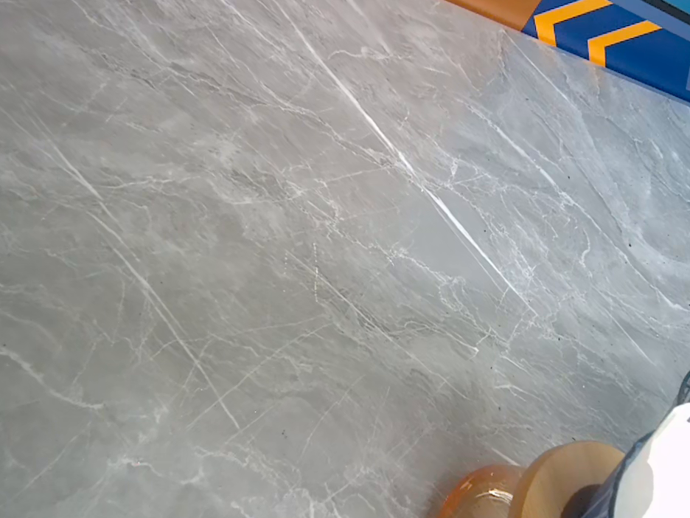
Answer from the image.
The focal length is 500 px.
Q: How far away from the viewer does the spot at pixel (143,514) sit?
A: Approx. 261mm
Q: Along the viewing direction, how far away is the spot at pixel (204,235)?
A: Approx. 335mm
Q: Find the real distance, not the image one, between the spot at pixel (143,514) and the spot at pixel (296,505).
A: Approx. 73mm
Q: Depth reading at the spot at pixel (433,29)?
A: Approx. 496mm
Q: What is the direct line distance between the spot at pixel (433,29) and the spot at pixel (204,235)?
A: Approx. 310mm
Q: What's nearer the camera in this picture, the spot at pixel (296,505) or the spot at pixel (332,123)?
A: The spot at pixel (296,505)
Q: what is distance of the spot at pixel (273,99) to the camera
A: Approx. 397mm
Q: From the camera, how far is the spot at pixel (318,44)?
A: Approx. 438mm
